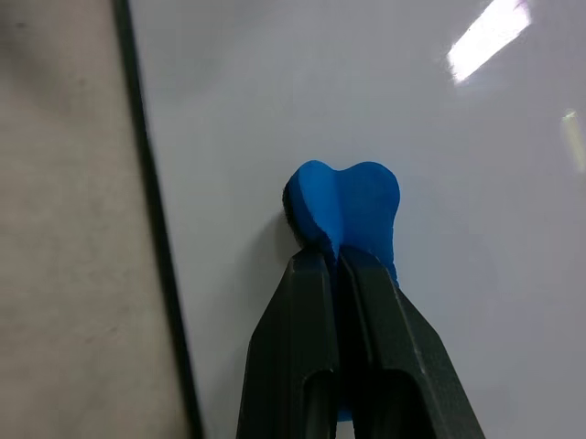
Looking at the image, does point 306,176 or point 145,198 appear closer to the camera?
point 306,176

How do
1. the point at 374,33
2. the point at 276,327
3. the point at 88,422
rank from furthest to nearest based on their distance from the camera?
the point at 374,33, the point at 88,422, the point at 276,327

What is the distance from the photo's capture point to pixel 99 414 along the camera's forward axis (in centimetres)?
9.9

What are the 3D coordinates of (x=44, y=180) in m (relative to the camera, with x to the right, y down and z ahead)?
(-0.073, -0.012, 0.108)

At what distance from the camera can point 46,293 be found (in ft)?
0.319

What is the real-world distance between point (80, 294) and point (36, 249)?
1.7 centimetres

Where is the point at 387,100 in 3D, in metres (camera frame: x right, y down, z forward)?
(0.033, -0.039, 0.118)

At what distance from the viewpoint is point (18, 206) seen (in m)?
0.098

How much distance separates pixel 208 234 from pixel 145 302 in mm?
31

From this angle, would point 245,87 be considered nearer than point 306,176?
No

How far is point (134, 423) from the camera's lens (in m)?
0.105

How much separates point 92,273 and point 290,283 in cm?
7.2

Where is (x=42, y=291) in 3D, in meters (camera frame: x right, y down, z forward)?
(-0.066, 0.020, 0.097)

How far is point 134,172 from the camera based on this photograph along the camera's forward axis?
0.422 feet

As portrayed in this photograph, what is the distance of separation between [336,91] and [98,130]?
0.087m

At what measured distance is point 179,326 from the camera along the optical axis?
0.384ft

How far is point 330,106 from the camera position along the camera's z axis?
121 mm

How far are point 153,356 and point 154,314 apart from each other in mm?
13

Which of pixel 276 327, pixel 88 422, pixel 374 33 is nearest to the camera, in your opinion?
pixel 276 327

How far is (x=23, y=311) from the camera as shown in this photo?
91mm

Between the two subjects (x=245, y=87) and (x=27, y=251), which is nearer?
(x=27, y=251)

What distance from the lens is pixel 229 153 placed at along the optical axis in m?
0.124

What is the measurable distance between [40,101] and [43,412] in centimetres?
9.2
